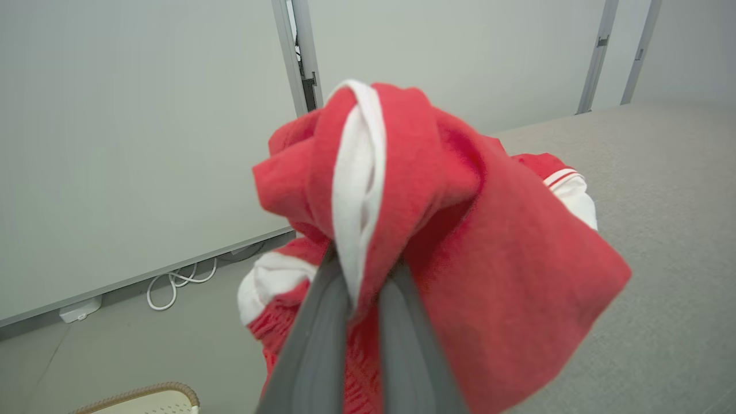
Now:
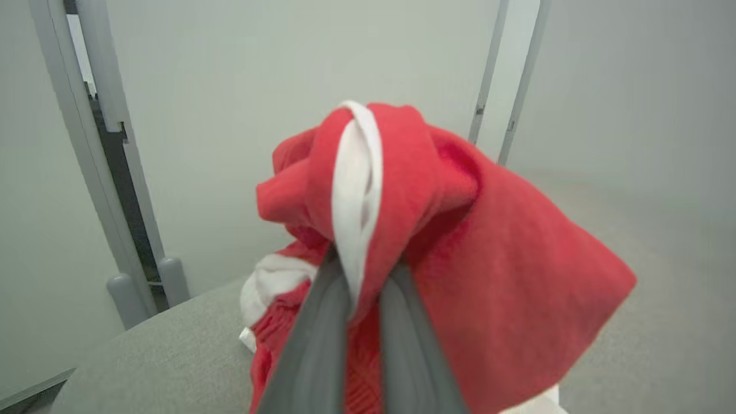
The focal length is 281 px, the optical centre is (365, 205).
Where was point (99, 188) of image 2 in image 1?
[302, 114]
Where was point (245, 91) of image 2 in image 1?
[383, 43]
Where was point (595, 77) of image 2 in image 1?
out of view
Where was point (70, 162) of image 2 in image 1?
[289, 97]
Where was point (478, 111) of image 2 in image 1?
[601, 43]
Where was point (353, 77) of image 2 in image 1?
[464, 22]
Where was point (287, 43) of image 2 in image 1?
[412, 3]
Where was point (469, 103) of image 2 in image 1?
[591, 34]
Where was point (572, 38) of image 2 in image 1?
out of view
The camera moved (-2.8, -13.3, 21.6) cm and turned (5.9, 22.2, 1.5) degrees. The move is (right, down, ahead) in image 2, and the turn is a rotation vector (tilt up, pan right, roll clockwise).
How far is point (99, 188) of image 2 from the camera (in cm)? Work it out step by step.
Same point in image 1: (302, 114)
Lens distortion: too large to triangulate
Depth by eye ≈ 41.8 cm
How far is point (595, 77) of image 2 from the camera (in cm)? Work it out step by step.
Same point in image 1: out of view, so can't triangulate
Depth by eye ≈ 79.3 cm
